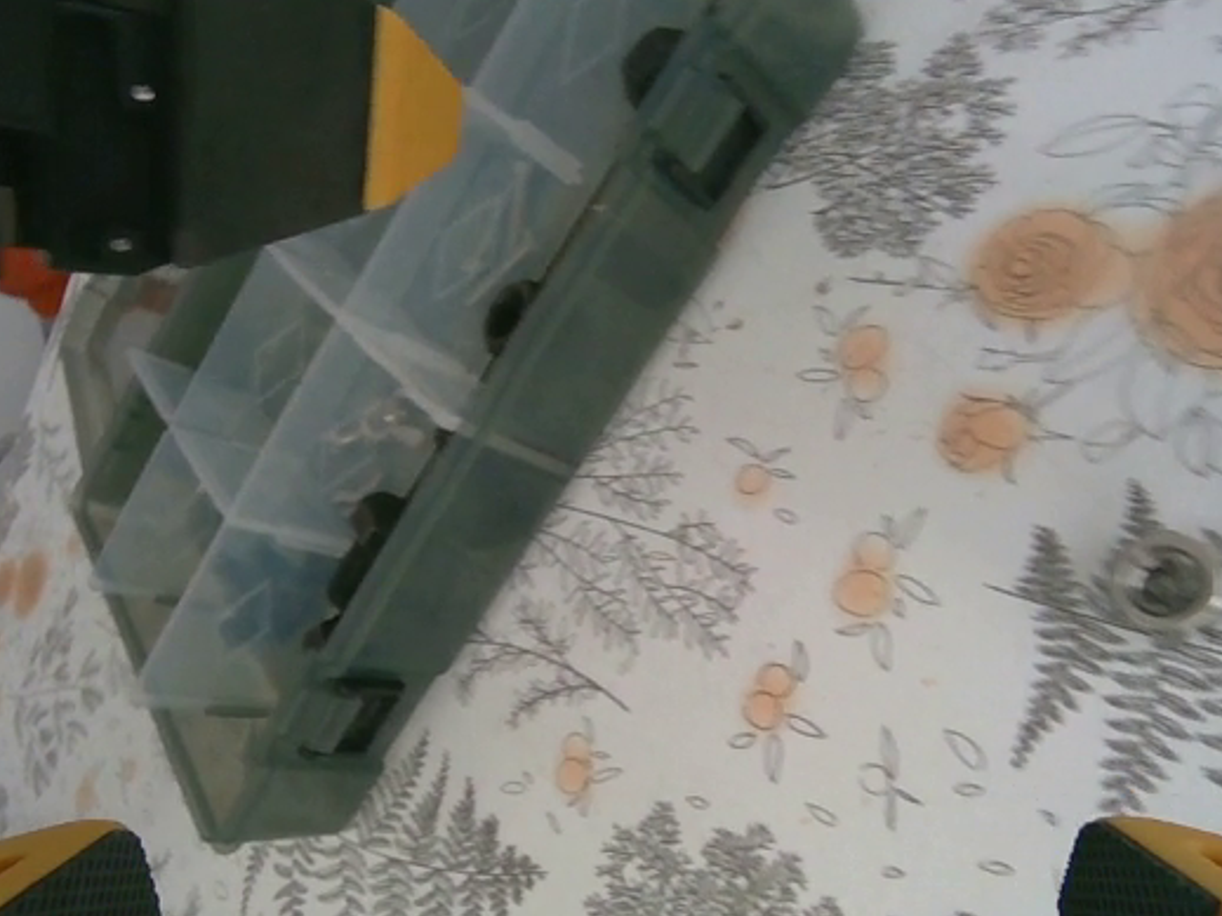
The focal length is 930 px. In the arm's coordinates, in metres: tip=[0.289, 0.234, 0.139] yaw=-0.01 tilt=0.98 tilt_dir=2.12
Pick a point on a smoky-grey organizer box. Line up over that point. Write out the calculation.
Smoky-grey organizer box: at (359, 410)
Where the gripper would land: (996, 846)
Gap right in the image ≈ -0.163 m
Gap up in the image ≈ 0.130 m
Image right, in the arm's axes = (cos(yaw), sin(yaw)) = (cos(-0.01), sin(-0.01)) = (1.000, -0.010)
Image up, in the arm's axes = (-sin(yaw), cos(yaw)) = (0.010, 1.000)
Move = gap right * image right + gap up * image up = -0.163 * (1.000, -0.010) + 0.130 * (0.010, 1.000) = (-0.162, 0.132) m
Goal = tip + move = (0.289, 0.234) + (-0.162, 0.132) = (0.127, 0.366) m
Length of the move = sqrt((-0.162)^2 + 0.132^2) = 0.209 m
Lined up before the move (within 0.02 m)? 0.209 >= 0.02, so no
